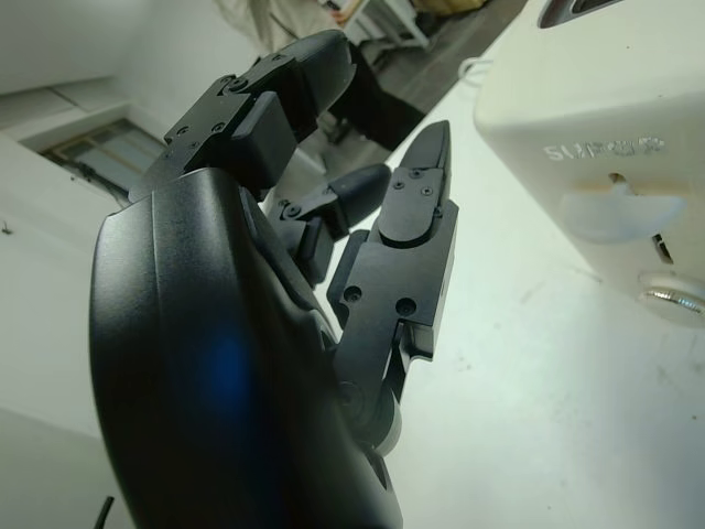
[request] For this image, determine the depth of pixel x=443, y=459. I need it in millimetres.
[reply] Maybe 228 millimetres.
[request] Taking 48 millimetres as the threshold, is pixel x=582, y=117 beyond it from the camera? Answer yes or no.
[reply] Yes
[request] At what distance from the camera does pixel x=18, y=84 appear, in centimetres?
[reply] Roughly 254.9 centimetres from the viewpoint.
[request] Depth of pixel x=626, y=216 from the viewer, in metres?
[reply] Roughly 0.107 metres from the viewpoint.
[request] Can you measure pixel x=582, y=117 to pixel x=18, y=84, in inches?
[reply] 153.2 inches
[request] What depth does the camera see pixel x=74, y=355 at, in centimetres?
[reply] Pixel x=74, y=355 sits about 160.0 centimetres away.
